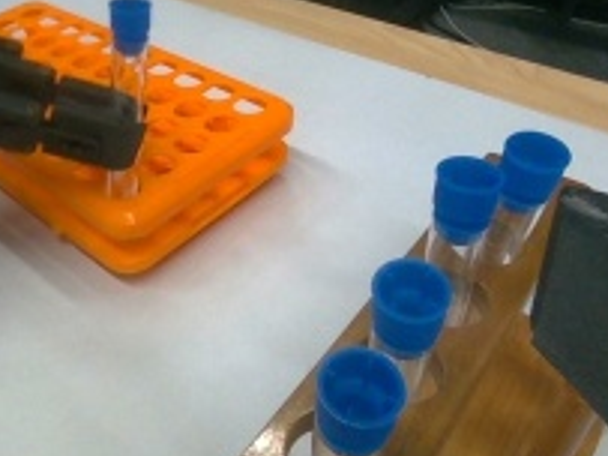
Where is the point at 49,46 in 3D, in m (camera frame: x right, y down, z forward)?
(-0.162, -0.116, 0.387)

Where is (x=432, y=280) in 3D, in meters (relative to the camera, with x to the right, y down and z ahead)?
(0.026, 0.011, 0.146)

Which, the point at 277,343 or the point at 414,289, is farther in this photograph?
the point at 277,343

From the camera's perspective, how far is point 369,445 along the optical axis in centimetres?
12.8

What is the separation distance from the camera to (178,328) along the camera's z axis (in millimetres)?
290

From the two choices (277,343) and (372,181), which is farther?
(372,181)

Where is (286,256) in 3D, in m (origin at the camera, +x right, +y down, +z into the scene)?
(-0.010, 0.014, 0.328)

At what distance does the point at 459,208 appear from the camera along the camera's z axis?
173 millimetres

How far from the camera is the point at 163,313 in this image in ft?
0.971

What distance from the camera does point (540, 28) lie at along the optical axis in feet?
6.185

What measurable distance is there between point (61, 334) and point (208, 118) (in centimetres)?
12.9

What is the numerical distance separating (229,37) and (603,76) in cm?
144.4

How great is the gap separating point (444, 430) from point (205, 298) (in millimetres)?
159

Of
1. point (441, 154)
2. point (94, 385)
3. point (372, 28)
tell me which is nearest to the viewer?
point (94, 385)

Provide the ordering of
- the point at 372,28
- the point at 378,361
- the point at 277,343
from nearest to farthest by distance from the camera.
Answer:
the point at 378,361
the point at 277,343
the point at 372,28

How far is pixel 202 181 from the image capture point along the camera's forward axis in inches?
11.85

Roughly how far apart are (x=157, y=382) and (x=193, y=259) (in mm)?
72

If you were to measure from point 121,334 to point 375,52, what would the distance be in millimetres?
335

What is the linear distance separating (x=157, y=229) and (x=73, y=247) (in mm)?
56

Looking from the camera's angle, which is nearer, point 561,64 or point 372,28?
point 372,28

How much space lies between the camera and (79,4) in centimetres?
54.6

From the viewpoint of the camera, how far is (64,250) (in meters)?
0.321

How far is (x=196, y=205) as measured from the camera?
0.317 meters
